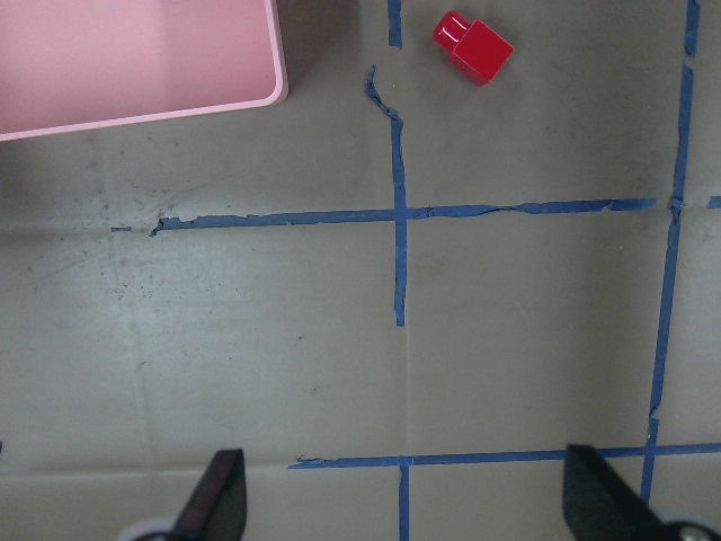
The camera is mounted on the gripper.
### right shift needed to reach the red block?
yes

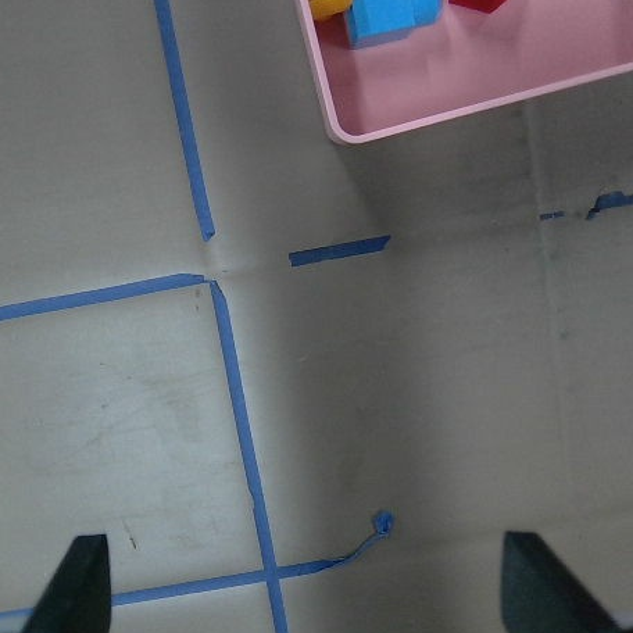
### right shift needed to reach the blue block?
yes

